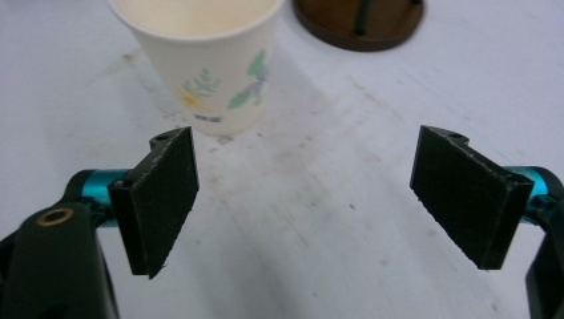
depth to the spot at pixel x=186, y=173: 3.7 inches.
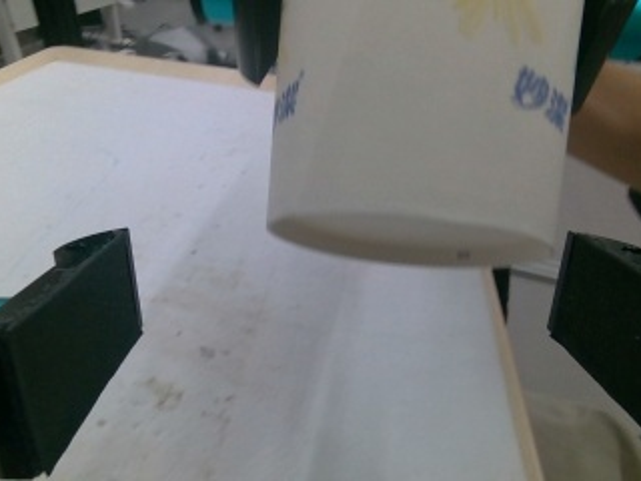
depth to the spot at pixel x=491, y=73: 2.6 inches.
